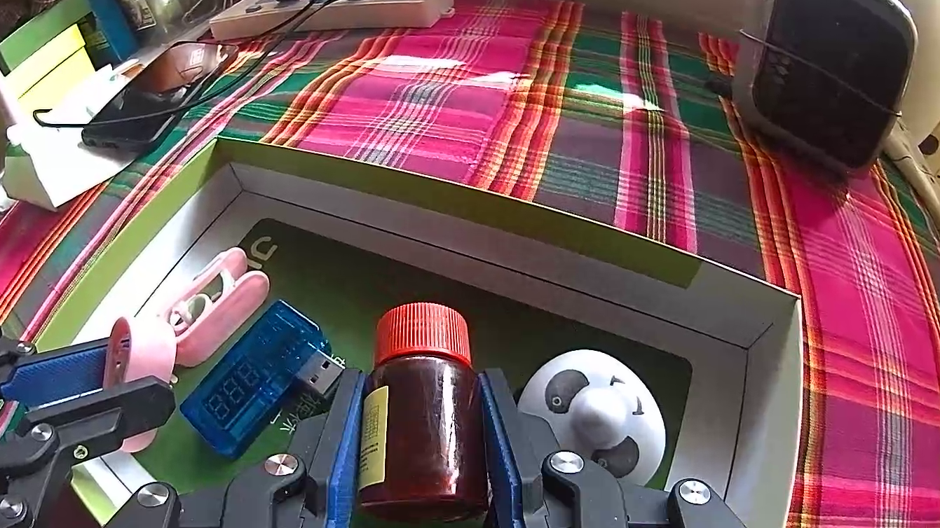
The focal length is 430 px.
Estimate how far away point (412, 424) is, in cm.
9.6
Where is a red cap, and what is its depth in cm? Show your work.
Position in the image: (414, 327)
Opposite edges: (376, 333), (468, 334)
Size in pixels = √((468 − 376)² + (334 − 333)²) = 92 px
Actual size ≈ 2.5 cm
Distance from the camera = focal length × actual size ÷ size in pixels = 430 × 2.5 ÷ 92 = 11.7 cm
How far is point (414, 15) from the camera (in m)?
0.310
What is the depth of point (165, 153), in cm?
24.9
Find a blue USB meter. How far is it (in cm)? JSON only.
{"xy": [282, 349], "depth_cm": 13.4}
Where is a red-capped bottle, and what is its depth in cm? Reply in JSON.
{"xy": [422, 459], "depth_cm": 9.0}
